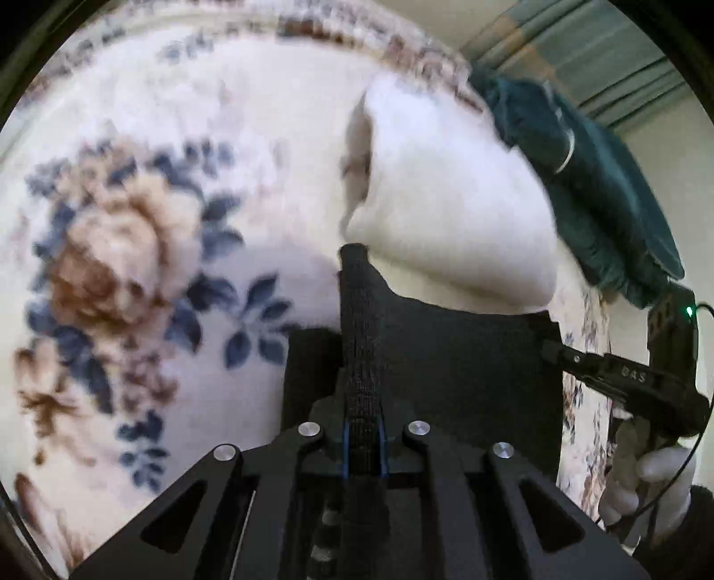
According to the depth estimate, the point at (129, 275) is 10.9cm from the camera.
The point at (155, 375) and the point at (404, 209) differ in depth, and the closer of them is the point at (155, 375).
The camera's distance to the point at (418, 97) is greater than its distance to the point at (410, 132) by 4.2cm.
